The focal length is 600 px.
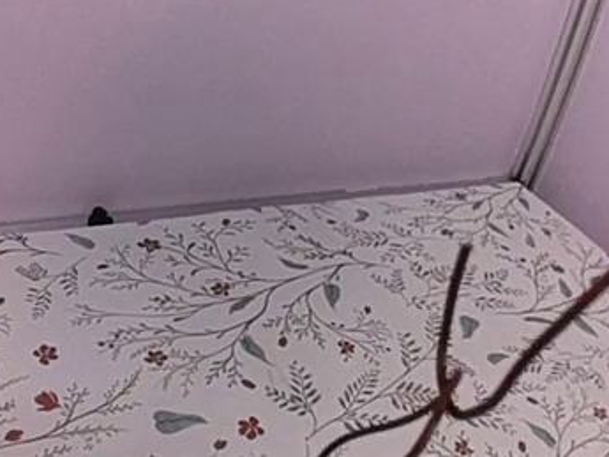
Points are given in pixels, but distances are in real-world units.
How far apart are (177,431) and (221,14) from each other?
1.078 ft

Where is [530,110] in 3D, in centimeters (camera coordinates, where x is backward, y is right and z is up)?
(-75.1, 30.0, 15.5)

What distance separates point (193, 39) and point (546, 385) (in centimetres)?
40.2

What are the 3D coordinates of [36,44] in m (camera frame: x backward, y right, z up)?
(-0.415, -0.205, 0.140)

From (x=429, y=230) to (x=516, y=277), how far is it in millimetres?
101

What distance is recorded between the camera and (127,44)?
45.4 cm

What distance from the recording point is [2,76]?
41.6cm

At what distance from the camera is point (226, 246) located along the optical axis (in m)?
0.510

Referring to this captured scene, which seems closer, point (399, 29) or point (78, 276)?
point (78, 276)

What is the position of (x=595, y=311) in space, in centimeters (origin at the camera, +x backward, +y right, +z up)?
(-54.5, 28.8, -8.3)

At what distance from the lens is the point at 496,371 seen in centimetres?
44.6

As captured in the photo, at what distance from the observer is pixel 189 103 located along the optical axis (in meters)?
0.512

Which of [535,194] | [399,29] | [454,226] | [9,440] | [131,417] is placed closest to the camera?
[9,440]

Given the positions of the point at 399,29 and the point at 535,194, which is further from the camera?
the point at 535,194

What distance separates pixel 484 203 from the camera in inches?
26.81

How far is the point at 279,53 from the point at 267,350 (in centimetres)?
26.6

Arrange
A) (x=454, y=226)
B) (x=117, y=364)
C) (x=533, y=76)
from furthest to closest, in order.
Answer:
(x=533, y=76)
(x=454, y=226)
(x=117, y=364)

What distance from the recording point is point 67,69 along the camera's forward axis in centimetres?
44.0

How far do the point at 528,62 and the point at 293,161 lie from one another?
1.094 ft

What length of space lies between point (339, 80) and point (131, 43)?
0.697 ft

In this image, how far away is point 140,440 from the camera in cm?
33.2

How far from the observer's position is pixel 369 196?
25.69 inches

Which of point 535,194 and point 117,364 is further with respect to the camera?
point 535,194
